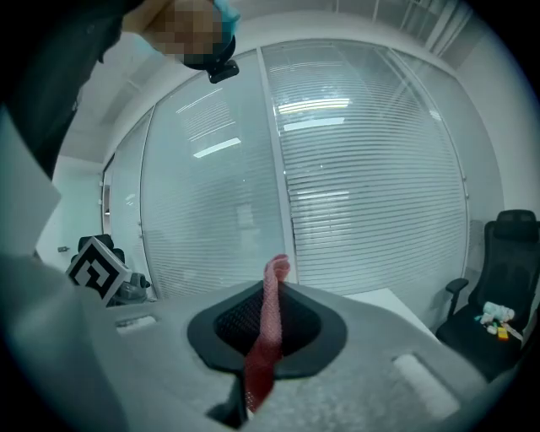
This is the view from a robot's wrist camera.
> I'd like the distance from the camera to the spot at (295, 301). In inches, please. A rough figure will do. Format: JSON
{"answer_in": 3}
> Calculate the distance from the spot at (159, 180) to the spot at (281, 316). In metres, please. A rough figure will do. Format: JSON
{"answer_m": 1.04}
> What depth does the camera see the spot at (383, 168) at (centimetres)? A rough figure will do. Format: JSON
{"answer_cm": 41}
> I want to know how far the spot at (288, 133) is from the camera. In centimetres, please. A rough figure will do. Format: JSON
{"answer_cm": 50}
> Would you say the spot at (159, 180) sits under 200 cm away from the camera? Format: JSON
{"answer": true}
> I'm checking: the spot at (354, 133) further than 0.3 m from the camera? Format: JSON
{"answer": true}
